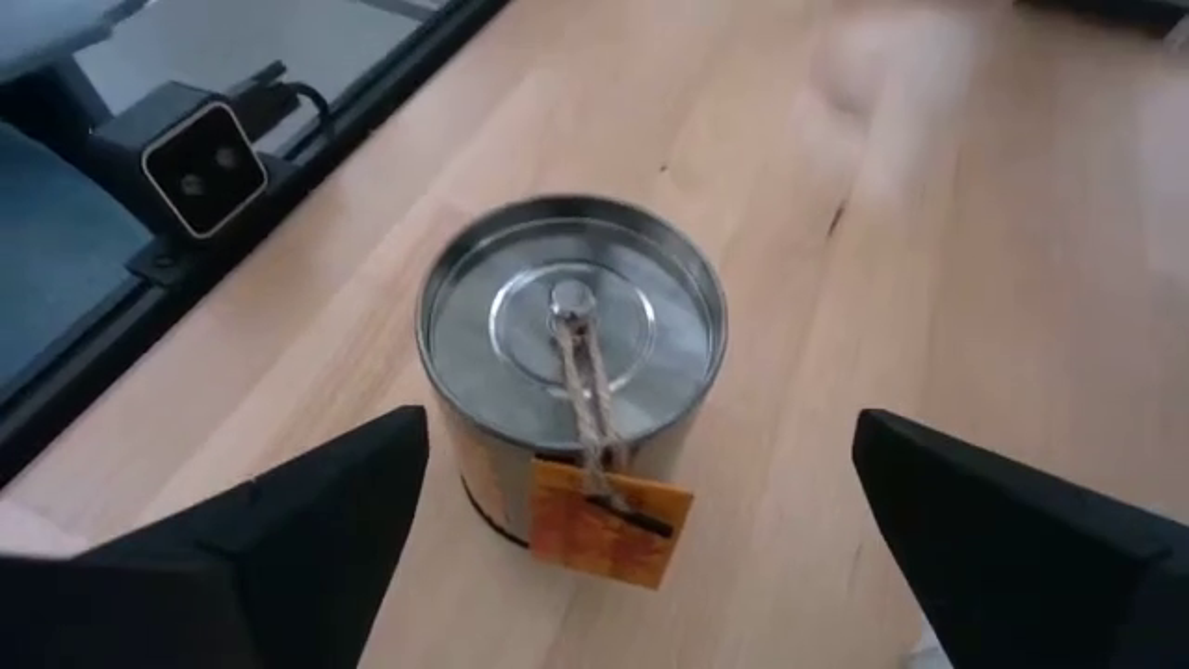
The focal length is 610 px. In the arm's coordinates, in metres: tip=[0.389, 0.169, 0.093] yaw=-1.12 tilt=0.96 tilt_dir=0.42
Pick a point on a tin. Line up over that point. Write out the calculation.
Tin: pixel (573, 354)
Spot straight below the gripper: (638, 475)
Error right in the image ≈ -0.014 m
Error up in the image ≈ 0.024 m
Image right, in the arm's axes = (cos(yaw), sin(yaw)) = (cos(-1.12), sin(-1.12)) = (0.436, -0.900)
Image up, in the arm's axes = (-sin(yaw), cos(yaw)) = (0.900, 0.436)
Move = error right · image right + error up · image up = -0.014 · (0.436, -0.900) + 0.024 · (0.900, 0.436) = (0.015, 0.023) m
New position = tip + move = (0.389, 0.169) + (0.015, 0.023) = (0.404, 0.192) m
Length of the move = √(0.015² + 0.023²) = 0.027 m
Lined up to begin with (within 0.02 m)? 0.027 ≥ 0.02, so no
